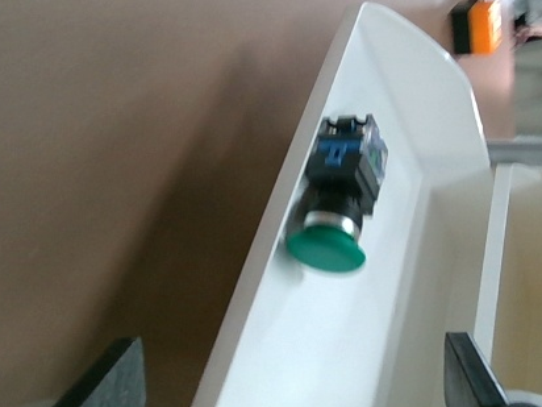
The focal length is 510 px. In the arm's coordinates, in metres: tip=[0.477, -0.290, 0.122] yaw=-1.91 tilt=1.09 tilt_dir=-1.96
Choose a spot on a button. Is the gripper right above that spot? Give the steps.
Button: at (337, 199)
Where the gripper would land: (46, 280)
Gap right in the image ~ 0.086 m
Gap up in the image ~ 0.028 m
Image right, in the arm's axes = (cos(yaw), sin(yaw)) = (cos(-1.91), sin(-1.91)) = (-0.333, -0.943)
Image up, in the arm's axes = (-sin(yaw), cos(yaw)) = (0.943, -0.333)
Move = gap right * image right + gap up * image up = 0.086 * (-0.333, -0.943) + 0.028 * (0.943, -0.333) = (-0.002, -0.090) m
New position = tip + move = (0.477, -0.290) + (-0.002, -0.090) = (0.475, -0.380) m
Length of the move = sqrt((-0.002)**2 + (-0.090)**2) = 0.090 m
Lined up (within 0.02 m)? 0.090 >= 0.02, so no
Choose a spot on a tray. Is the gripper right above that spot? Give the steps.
Tray: at (299, 360)
Where the gripper would land: (46, 280)
Gap right in the image ~ 0.087 m
Gap up in the image ~ -0.064 m
Image right, in the arm's axes = (cos(yaw), sin(yaw)) = (cos(-1.91), sin(-1.91)) = (-0.333, -0.943)
Image up, in the arm's axes = (-sin(yaw), cos(yaw)) = (0.943, -0.333)
Move = gap right * image right + gap up * image up = 0.087 * (-0.333, -0.943) + (-0.064) * (0.943, -0.333) = (-0.089, -0.061) m
New position = tip + move = (0.477, -0.290) + (-0.089, -0.061) = (0.388, -0.351) m
Length of the move = sqrt((-0.089)**2 + (-0.061)**2) = 0.108 m
Lined up (within 0.02 m)? 0.108 >= 0.02, so no
